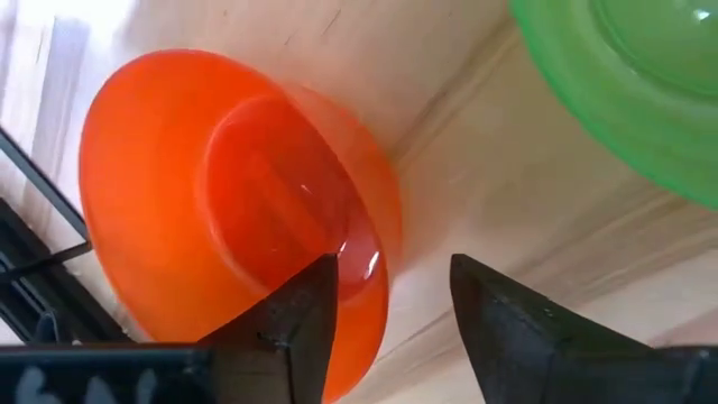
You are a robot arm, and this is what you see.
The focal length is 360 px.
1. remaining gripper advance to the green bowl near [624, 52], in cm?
Approximately 2.6 cm
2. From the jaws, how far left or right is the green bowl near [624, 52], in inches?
2.8 in right
